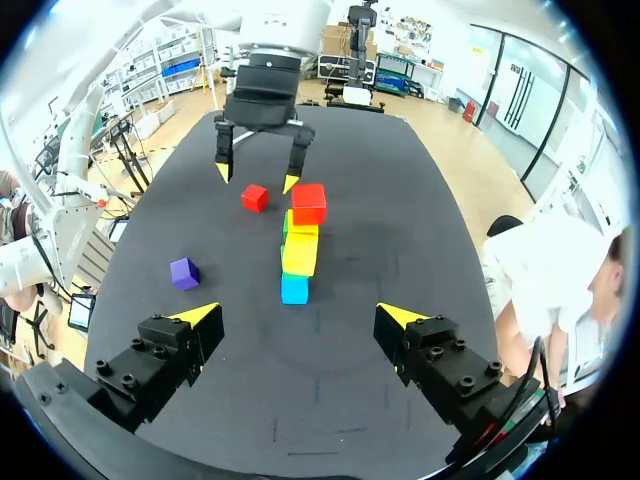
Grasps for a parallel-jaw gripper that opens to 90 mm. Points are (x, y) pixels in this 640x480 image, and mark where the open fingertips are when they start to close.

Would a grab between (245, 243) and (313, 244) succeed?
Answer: No

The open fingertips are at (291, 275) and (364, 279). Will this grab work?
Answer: No

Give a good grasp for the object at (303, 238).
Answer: [[267, 230], [343, 231]]

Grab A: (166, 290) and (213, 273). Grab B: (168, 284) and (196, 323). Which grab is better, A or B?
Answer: A

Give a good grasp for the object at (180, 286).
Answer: [[170, 280], [207, 271]]

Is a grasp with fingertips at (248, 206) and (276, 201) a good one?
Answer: No

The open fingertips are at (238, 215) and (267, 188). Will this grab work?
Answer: Yes

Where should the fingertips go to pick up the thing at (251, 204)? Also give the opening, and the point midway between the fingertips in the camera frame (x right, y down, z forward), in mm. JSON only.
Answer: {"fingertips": [[231, 204], [279, 194]], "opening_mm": 82, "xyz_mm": [-84, -55, 340]}

